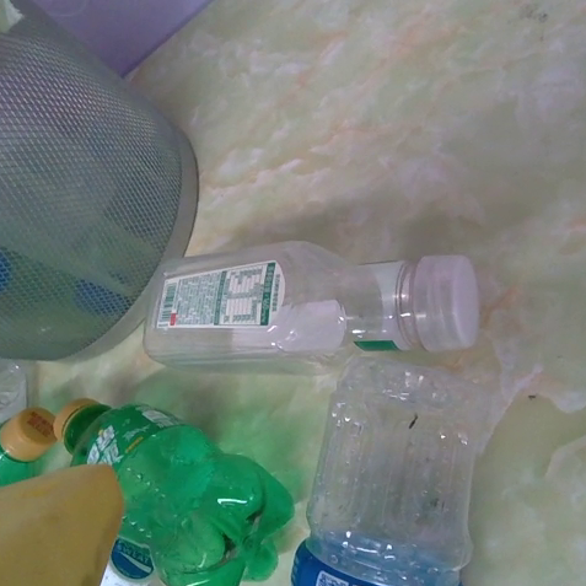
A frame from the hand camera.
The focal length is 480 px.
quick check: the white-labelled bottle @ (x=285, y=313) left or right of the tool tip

Left

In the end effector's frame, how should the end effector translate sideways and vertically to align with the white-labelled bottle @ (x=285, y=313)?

Left 29 millimeters / down 21 millimeters

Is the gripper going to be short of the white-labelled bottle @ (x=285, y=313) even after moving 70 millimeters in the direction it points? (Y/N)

Y

